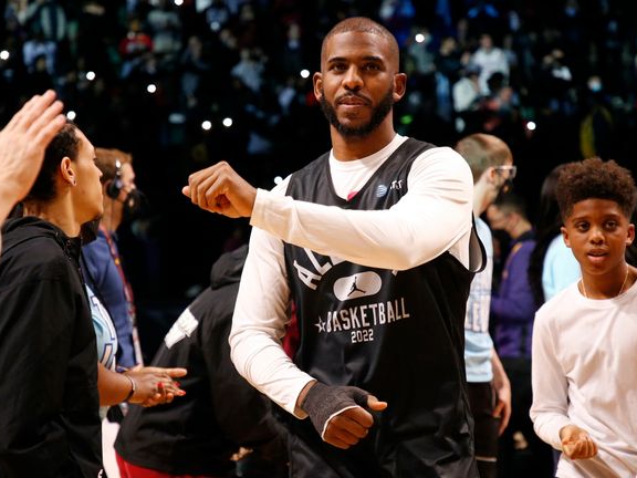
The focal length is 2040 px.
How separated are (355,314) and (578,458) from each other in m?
1.05

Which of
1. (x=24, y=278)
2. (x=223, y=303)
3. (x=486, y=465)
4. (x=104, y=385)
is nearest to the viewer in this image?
(x=24, y=278)

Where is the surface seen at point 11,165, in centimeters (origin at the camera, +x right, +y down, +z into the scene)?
(-62, -15, 410)

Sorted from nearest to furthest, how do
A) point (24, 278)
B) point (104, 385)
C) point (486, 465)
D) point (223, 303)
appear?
point (24, 278) < point (104, 385) < point (223, 303) < point (486, 465)

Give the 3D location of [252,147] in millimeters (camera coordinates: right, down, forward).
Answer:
(-650, -901, 20128)

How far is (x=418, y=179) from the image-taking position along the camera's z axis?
538cm

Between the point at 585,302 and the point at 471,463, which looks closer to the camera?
the point at 471,463

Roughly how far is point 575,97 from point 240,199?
1621 cm

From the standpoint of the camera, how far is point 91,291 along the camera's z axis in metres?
7.95

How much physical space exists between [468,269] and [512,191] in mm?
6075

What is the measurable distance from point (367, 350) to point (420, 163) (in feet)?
1.73

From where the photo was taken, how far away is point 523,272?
453 inches

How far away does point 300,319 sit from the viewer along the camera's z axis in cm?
571

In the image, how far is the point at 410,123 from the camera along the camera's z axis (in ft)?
65.0

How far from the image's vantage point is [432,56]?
21448mm

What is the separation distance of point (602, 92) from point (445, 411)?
1602 cm

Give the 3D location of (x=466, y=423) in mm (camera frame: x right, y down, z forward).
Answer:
(399, 498, 5506)

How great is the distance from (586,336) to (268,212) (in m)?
1.93

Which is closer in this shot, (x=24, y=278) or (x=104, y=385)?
(x=24, y=278)

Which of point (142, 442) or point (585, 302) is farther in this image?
point (142, 442)

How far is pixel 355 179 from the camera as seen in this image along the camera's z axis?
5718mm

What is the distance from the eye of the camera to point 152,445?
767 cm

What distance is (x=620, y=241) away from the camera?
644 cm
